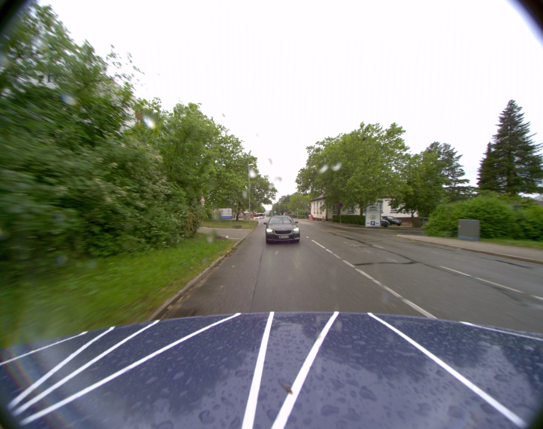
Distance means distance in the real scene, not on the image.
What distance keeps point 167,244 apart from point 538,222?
18.4 meters

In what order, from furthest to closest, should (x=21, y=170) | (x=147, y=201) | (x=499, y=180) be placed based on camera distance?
(x=499, y=180) > (x=147, y=201) > (x=21, y=170)

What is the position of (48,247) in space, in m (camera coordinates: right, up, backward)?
(-4.37, -0.59, -3.73)

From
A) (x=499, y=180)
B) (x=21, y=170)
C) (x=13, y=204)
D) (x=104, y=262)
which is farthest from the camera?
(x=499, y=180)

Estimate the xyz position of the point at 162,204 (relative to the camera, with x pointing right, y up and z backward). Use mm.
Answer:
(-4717, 514, -8146)

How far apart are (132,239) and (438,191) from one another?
24.9 m

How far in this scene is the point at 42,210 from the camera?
11.8 ft

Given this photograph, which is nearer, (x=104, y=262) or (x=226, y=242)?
(x=104, y=262)

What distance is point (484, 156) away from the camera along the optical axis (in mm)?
31827

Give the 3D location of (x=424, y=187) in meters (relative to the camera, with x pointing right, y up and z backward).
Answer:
(16.26, 3.07, -20.38)

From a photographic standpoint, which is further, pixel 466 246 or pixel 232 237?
pixel 232 237

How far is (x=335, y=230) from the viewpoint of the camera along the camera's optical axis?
748 inches

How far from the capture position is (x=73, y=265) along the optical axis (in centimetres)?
470

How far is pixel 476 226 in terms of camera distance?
968cm

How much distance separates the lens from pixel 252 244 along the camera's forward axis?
10972mm

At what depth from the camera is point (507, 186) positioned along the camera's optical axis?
28194 mm

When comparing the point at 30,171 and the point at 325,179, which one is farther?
the point at 325,179

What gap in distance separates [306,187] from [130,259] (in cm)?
2977

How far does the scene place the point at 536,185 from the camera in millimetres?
25429

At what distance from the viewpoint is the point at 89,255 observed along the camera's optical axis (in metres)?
4.86

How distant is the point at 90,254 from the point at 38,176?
7.73ft

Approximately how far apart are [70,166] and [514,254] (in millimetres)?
14720

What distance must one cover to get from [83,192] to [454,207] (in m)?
17.8
